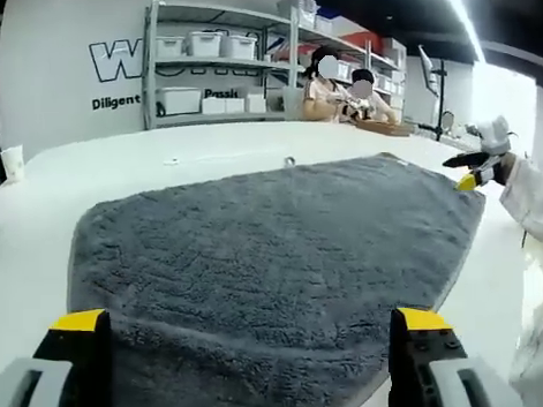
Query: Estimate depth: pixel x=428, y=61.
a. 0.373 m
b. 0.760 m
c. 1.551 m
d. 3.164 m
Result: c.
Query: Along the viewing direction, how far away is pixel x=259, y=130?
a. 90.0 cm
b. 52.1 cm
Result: a.
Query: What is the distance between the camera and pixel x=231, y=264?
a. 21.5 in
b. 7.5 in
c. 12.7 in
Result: b.
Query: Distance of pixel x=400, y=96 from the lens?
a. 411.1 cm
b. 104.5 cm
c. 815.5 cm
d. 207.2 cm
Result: a.
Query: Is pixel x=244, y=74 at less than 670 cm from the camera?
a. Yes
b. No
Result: a.
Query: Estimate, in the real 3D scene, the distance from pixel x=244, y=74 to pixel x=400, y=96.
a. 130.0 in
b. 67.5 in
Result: a.
